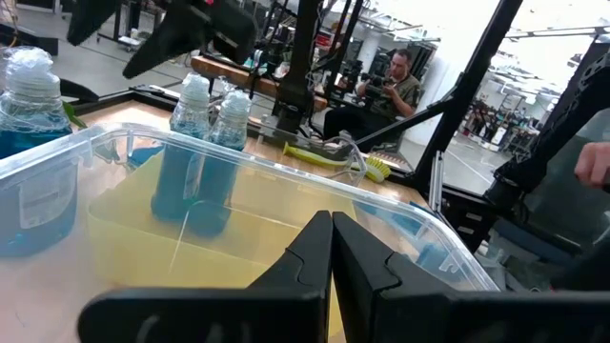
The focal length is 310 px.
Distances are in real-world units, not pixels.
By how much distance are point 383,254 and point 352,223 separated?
0.075 feet

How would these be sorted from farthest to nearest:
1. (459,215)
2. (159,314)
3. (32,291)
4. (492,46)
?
1. (459,215)
2. (492,46)
3. (32,291)
4. (159,314)

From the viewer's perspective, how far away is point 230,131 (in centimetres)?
34.8

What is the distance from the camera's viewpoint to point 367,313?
0.217ft

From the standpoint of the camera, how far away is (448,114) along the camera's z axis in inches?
29.94

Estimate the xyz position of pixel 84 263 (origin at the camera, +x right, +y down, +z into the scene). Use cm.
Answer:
(-19.0, 7.6, 26.1)

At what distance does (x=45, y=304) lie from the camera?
221 millimetres

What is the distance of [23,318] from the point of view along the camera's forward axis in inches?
8.23

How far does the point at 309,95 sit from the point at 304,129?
10.6 centimetres

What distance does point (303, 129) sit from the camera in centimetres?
79.6

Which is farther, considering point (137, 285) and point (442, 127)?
point (442, 127)

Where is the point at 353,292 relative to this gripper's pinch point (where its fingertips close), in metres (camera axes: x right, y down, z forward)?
(0.001, 0.010, -0.033)

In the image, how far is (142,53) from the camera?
0.28 m

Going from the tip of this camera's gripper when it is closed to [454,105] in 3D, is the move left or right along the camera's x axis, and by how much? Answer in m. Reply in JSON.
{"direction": "right", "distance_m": 0.347}

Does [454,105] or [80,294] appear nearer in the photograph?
[80,294]

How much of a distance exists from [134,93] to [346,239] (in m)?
0.89

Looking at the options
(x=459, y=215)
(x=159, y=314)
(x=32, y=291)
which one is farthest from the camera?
(x=459, y=215)

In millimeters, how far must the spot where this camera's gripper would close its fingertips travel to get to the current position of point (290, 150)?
638

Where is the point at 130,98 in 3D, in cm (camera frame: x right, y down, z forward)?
(-45.7, -19.4, 79.0)

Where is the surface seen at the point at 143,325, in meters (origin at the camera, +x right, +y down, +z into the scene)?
(-0.019, 0.017, 0.035)

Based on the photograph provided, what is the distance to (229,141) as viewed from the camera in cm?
35.6

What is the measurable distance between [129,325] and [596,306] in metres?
0.05

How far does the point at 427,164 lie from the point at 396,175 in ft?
0.32

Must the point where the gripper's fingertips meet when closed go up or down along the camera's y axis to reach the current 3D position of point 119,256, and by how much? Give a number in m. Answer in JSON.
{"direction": "down", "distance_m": 0.050}

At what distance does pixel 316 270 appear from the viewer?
6.5cm

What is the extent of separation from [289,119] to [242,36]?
1.556 feet

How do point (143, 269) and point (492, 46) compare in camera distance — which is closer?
point (143, 269)
